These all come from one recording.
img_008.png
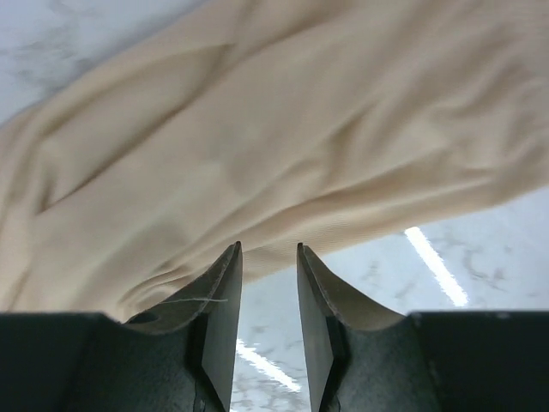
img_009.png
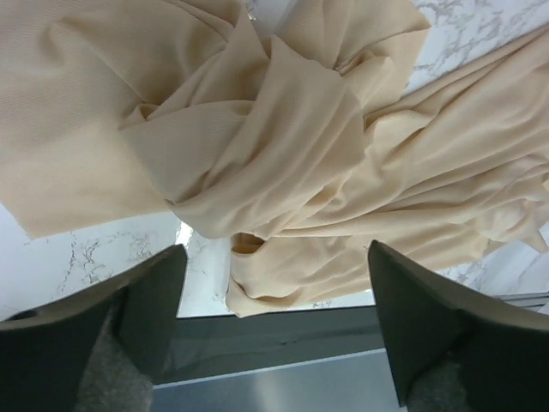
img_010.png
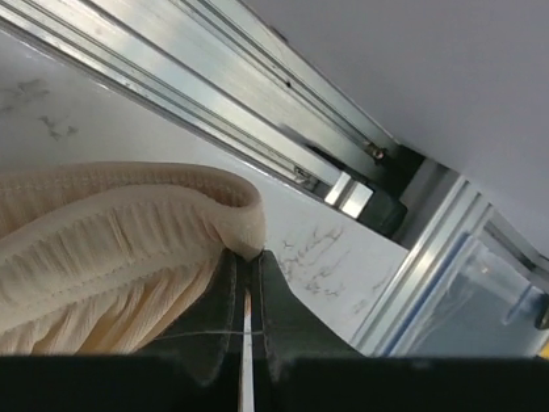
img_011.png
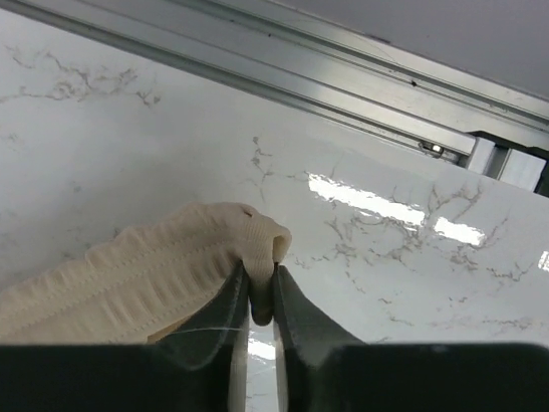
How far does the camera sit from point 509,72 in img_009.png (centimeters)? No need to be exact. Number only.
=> 25
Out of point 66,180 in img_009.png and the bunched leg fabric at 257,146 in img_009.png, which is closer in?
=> bunched leg fabric at 257,146 in img_009.png
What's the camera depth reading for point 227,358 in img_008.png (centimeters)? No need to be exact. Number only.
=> 10
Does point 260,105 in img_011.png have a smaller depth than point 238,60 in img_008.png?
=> no
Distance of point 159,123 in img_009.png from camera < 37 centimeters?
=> yes
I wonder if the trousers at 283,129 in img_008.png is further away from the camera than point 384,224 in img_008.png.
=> no
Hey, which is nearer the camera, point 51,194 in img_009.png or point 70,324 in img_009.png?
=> point 70,324 in img_009.png
